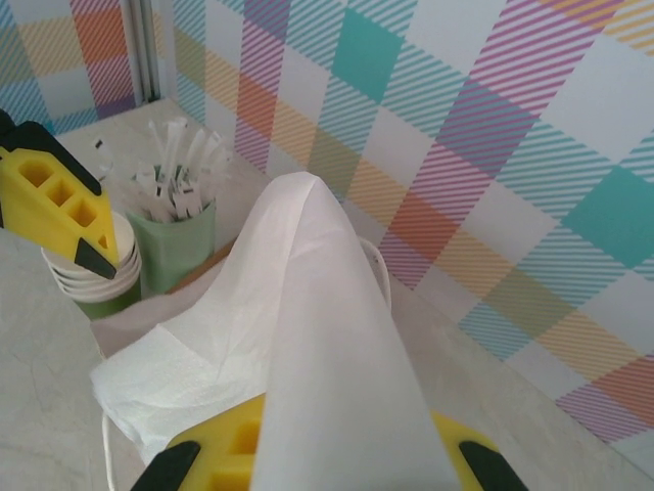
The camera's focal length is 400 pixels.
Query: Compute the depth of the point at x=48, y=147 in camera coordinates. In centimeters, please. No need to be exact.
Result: ~17 cm.
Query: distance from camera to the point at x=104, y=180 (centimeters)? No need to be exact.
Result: ~41 cm.
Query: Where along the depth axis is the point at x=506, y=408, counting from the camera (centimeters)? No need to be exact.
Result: ~58 cm.
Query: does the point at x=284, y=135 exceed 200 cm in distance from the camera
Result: No.
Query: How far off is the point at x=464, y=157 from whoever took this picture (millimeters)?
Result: ~492 mm.
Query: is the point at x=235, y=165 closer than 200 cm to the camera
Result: Yes.
